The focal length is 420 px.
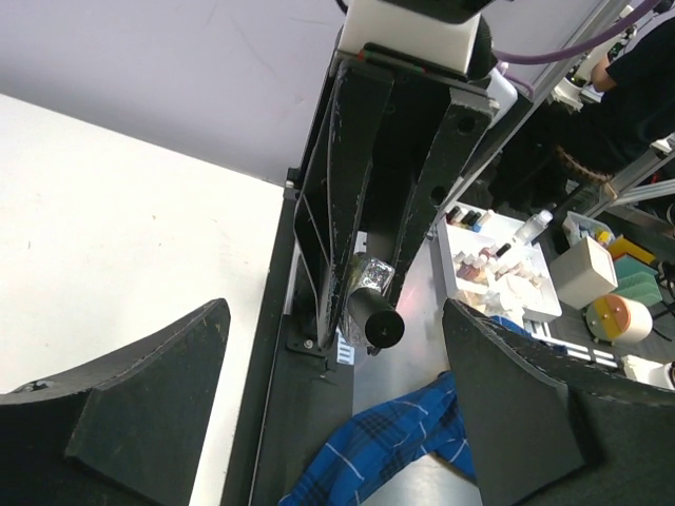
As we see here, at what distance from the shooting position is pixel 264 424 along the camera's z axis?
1.881 ft

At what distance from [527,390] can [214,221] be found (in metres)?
0.715

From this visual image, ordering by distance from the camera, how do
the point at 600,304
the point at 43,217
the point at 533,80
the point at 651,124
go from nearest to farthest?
1. the point at 43,217
2. the point at 533,80
3. the point at 651,124
4. the point at 600,304

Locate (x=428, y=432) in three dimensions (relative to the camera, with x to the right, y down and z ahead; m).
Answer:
(0.128, 0.249, 0.593)

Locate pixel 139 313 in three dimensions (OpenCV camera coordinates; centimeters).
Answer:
(-28.9, 7.8, 59.7)

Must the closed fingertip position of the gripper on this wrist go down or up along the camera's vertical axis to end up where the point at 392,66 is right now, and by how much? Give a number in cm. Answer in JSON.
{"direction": "up", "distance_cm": 9.9}

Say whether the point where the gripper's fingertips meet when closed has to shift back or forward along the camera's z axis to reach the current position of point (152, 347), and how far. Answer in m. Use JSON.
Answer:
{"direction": "back", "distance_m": 0.051}

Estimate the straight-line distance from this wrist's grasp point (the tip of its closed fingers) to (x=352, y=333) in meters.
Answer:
0.041

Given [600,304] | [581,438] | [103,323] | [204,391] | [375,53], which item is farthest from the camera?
[600,304]

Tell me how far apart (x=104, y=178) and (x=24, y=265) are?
20.1cm

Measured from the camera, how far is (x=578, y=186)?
2.086 metres

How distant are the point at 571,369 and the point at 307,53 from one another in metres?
0.725

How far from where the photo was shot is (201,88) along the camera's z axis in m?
0.754

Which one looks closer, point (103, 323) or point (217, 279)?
point (103, 323)

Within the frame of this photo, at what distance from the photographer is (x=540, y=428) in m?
0.076

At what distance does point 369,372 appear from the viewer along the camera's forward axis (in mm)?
682

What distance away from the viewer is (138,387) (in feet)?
0.274

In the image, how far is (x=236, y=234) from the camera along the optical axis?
74.3cm

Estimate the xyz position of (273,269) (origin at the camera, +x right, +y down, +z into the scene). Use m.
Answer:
(-0.116, 0.017, 0.730)

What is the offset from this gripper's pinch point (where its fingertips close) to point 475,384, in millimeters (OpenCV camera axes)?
(39, 17, -35)

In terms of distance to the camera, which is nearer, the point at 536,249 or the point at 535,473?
the point at 535,473

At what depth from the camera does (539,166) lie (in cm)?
198.7

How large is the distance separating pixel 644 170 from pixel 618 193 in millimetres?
293

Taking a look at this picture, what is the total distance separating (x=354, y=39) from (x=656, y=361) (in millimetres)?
2887

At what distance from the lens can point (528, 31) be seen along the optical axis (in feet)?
2.083

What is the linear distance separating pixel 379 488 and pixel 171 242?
49.2 centimetres

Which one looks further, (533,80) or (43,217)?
(533,80)
